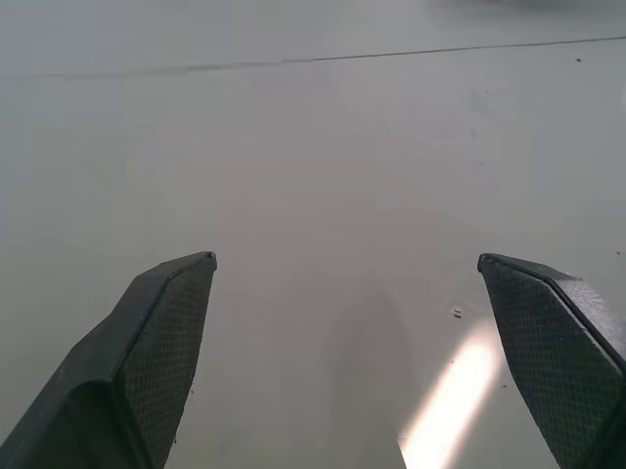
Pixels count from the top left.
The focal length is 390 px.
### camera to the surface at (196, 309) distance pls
I'd estimate 3 in.

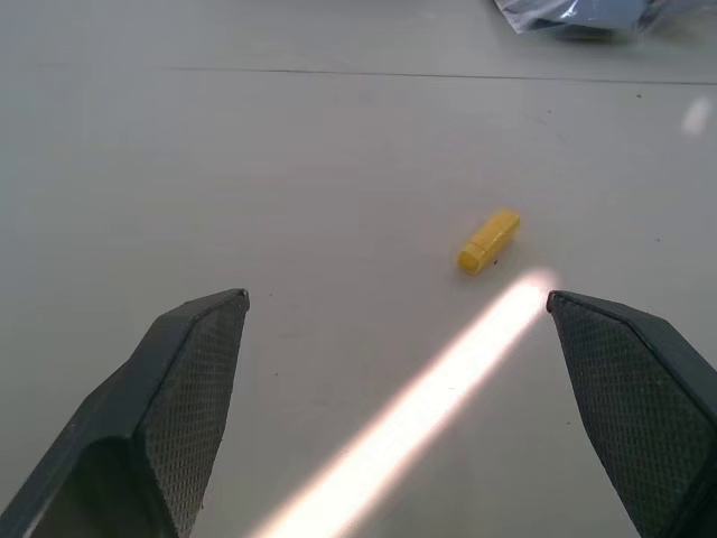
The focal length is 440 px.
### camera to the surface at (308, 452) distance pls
I'd estimate 5 in.

